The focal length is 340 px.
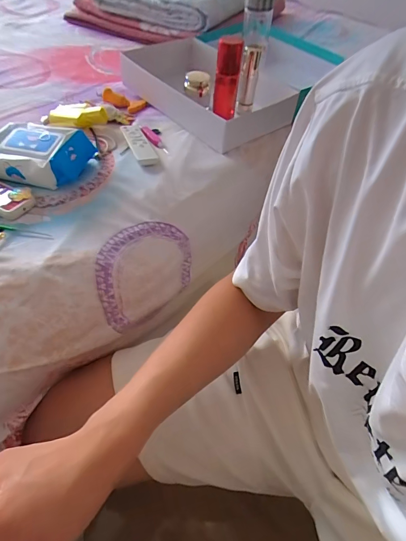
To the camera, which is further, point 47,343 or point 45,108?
point 45,108

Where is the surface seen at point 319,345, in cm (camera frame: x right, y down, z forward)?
(11.1, 7.1, 32.4)

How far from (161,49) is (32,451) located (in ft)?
3.063

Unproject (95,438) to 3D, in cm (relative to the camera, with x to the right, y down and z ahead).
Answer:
(-9.0, 14.1, 28.5)

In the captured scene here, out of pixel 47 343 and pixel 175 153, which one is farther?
pixel 175 153

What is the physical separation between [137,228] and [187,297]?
8.19 inches

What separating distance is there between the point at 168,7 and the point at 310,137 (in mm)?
1103

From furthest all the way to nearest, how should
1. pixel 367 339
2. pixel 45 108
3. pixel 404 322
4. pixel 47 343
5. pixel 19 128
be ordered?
pixel 45 108 > pixel 19 128 > pixel 47 343 > pixel 367 339 > pixel 404 322

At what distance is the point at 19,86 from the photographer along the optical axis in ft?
2.843

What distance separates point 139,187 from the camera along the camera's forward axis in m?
0.572

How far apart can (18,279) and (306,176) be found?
362 millimetres

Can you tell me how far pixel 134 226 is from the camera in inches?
20.98

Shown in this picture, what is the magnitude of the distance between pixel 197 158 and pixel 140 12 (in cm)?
80.0

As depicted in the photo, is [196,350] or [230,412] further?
[230,412]

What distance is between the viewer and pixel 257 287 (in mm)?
392

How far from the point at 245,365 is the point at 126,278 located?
0.689 ft

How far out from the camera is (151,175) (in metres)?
0.597

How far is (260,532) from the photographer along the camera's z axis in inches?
33.23

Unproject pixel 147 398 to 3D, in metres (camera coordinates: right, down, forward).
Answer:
(-0.051, 0.119, 0.315)

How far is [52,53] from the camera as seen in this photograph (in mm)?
985

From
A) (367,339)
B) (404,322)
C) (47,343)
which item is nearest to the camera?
(404,322)

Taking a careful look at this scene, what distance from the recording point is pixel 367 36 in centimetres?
136.5

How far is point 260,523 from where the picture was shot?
33.40 inches
